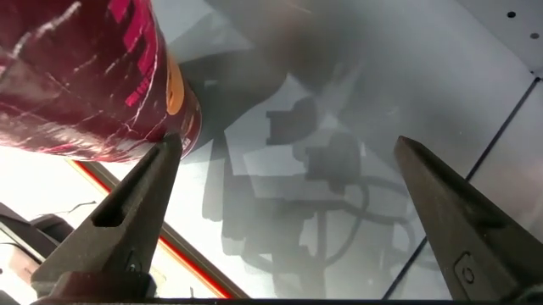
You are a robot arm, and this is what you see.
Question: Next: pixel column 478, row 214 or pixel column 192, row 158, which is closer to the camera?
Answer: pixel column 478, row 214

Question: Between pixel column 192, row 158 and pixel column 478, row 214, how far is it in millimeters?
Answer: 168

Question: Could you estimate how far pixel column 211, row 66 is from the camera in millimeters?
Answer: 213

Question: Check: pixel column 234, row 169 nearer than 400 mm to camera?
Answer: Yes

